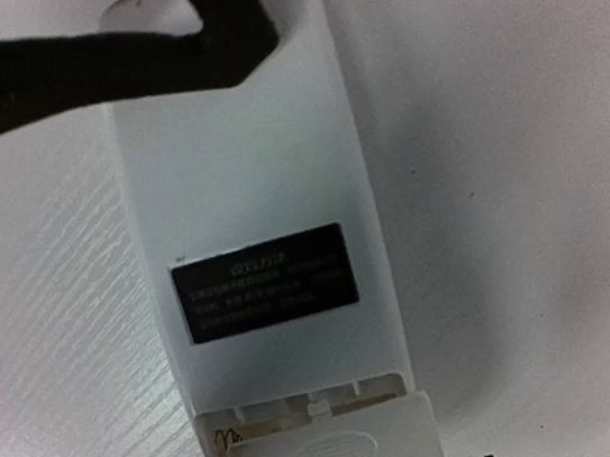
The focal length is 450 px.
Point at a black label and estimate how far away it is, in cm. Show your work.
Pixel: (267, 283)
Endpoints: (183, 307), (349, 261)
Apparent size = sqrt((349 - 183)^2 + (307 - 261)^2) = 172 px
True size ≈ 3.7 cm
Distance from the camera = focal length * true size / apparent size = 450 * 3.7 / 172 = 9.7 cm
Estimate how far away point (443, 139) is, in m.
0.106
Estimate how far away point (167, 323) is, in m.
0.093
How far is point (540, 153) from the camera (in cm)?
10.7
